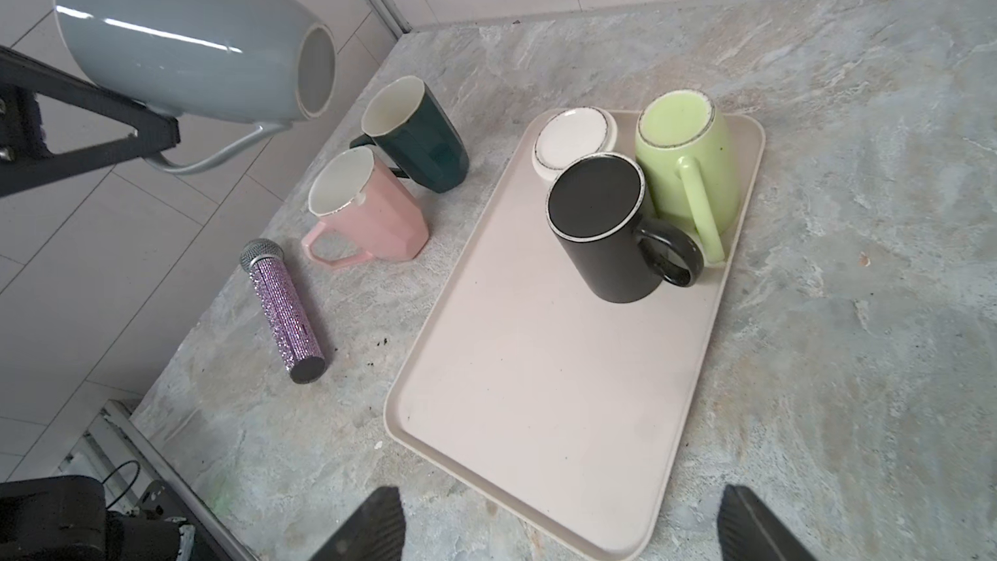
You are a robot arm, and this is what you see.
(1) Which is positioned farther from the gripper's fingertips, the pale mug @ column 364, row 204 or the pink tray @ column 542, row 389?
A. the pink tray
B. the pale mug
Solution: B
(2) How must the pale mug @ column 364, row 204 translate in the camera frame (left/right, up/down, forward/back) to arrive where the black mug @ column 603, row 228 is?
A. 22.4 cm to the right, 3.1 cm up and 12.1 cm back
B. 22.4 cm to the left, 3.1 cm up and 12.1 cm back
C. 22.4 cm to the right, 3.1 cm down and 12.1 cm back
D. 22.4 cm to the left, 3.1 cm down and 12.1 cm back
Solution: C
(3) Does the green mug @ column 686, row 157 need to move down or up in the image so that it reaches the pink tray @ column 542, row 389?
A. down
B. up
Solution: A
